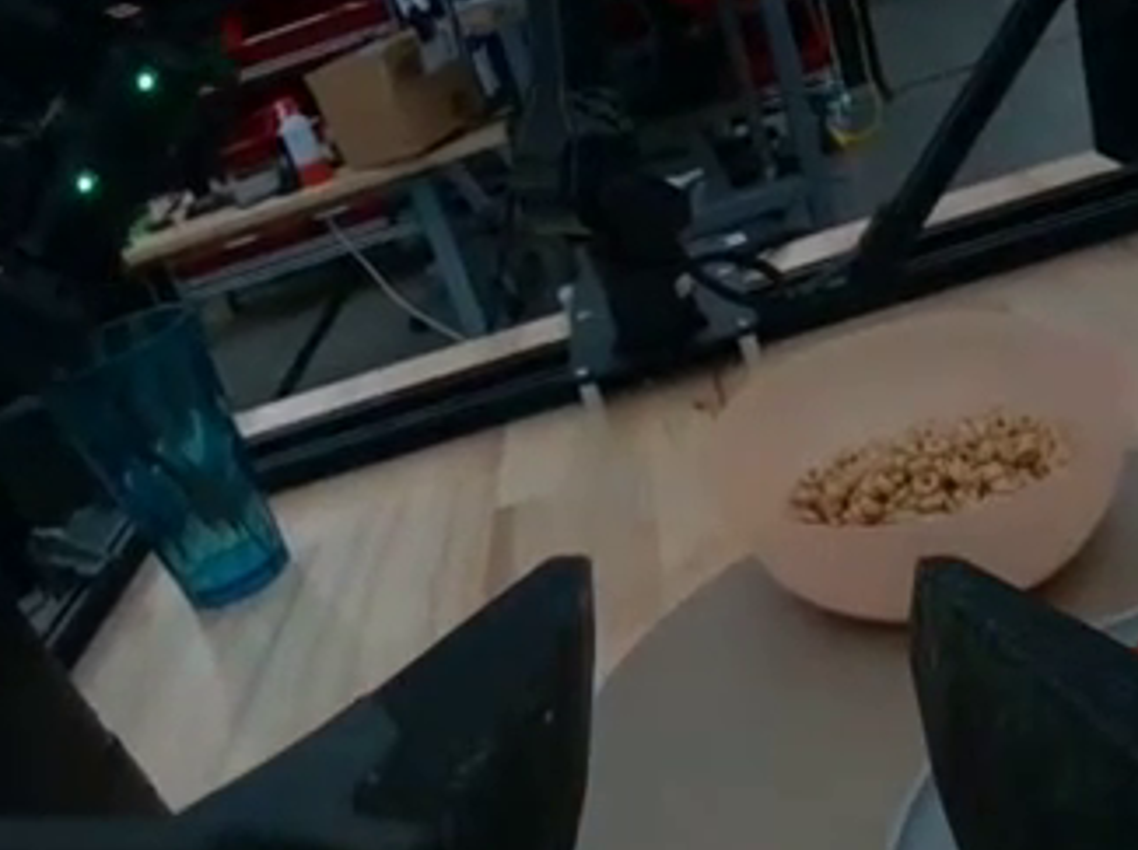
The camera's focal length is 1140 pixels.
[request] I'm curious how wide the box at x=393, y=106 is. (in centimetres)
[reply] Approximately 36.7 centimetres.
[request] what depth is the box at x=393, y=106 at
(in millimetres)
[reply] Approximately 2622 millimetres.
